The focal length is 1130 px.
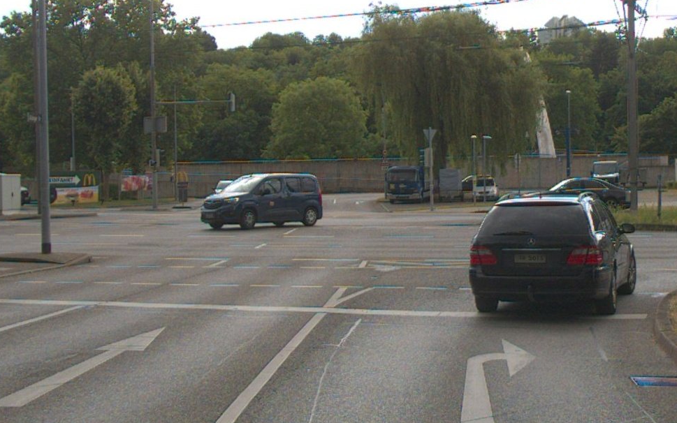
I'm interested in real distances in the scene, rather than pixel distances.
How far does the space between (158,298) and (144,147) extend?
63.6m

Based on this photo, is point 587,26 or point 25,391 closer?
point 25,391

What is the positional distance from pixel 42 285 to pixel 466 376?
11378 millimetres

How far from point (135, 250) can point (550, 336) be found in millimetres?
18593

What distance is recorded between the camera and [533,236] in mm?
13373

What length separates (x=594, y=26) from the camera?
42430mm

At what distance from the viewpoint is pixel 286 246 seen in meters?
29.9

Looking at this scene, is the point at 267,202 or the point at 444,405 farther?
the point at 267,202

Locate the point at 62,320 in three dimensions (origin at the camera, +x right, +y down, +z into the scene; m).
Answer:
(-3.29, 1.24, 13.86)

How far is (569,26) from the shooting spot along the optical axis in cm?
4283

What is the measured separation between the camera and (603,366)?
10048mm

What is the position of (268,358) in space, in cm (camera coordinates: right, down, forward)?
(-64, 130, 1057)

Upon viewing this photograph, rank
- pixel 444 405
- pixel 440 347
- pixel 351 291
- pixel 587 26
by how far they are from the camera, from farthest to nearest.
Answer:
pixel 587 26 > pixel 351 291 > pixel 440 347 > pixel 444 405

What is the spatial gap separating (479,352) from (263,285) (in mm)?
8285

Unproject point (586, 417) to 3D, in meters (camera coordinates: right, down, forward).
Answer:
(1.74, 1.39, 7.86)

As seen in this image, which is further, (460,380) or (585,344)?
(585,344)

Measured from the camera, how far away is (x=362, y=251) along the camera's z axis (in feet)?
88.9

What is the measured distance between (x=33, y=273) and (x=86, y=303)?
21.1 feet

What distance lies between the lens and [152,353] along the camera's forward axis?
10.9 m

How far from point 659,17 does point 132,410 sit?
36.9 meters

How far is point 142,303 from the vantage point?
15881 mm

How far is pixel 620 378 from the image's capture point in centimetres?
955

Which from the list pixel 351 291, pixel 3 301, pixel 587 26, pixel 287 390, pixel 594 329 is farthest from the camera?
pixel 587 26
